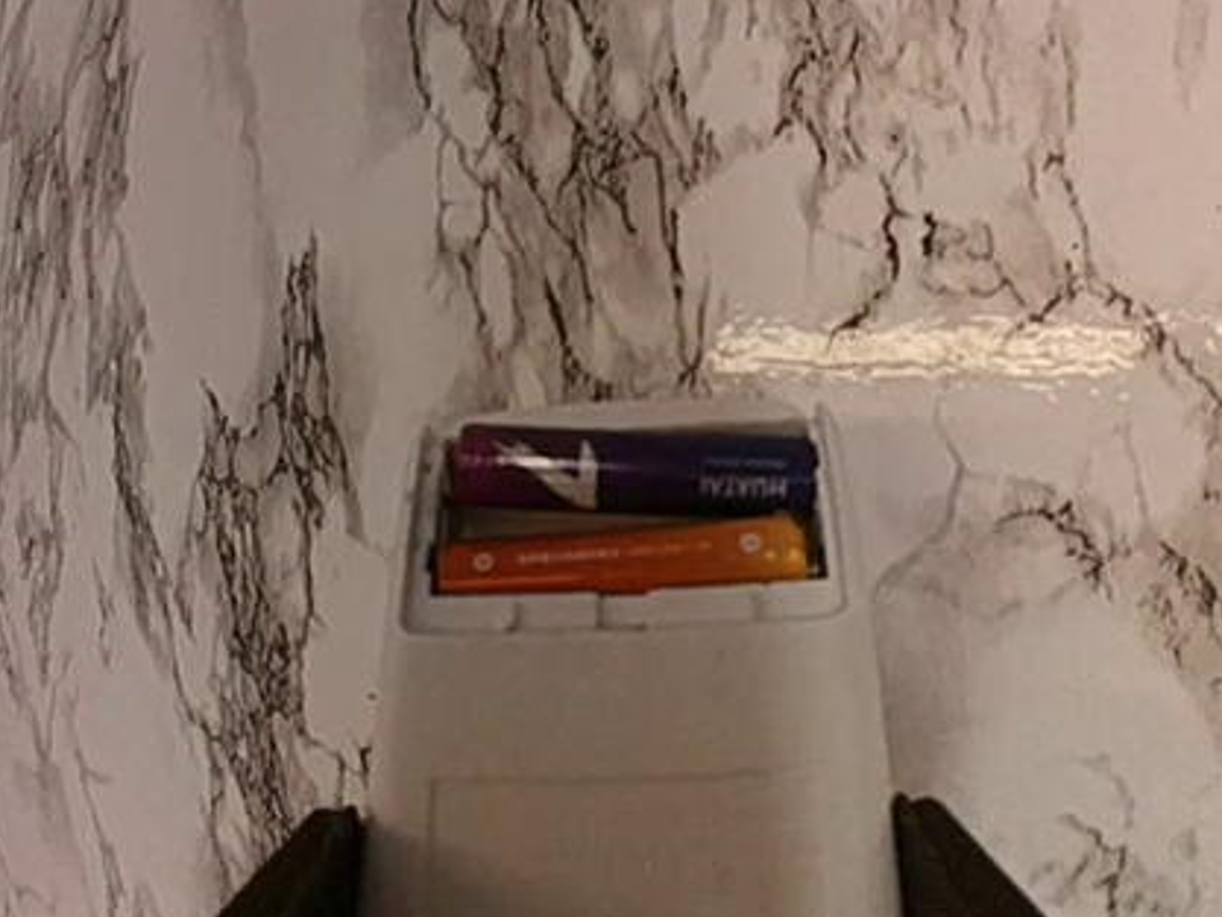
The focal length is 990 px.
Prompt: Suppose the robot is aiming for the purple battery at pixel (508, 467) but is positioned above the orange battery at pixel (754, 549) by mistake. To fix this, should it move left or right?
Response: left

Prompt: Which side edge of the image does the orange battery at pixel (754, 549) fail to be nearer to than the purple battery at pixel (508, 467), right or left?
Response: left

